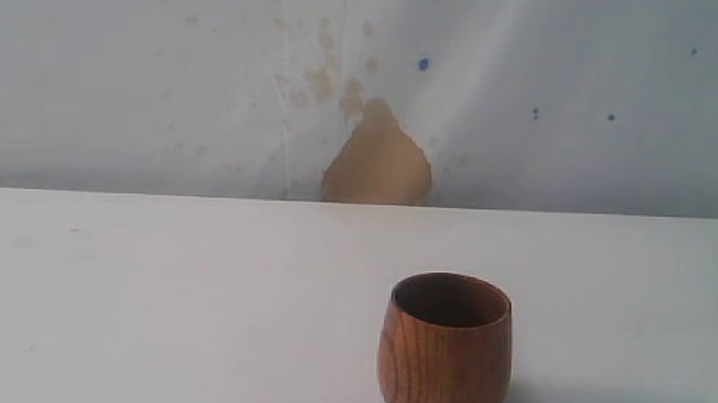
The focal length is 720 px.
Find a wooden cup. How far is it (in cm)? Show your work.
Pixel: (444, 350)
Opposite edges: (378, 354), (510, 354)
Span in pixels = 510 − 378 = 132 px
True span ≈ 7.2 cm
Depth = focal length × true span ÷ span in pixels = 720 × 7.2 ÷ 132 = 39.3 cm
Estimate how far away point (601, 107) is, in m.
0.700
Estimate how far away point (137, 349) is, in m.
0.494
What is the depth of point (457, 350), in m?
0.380
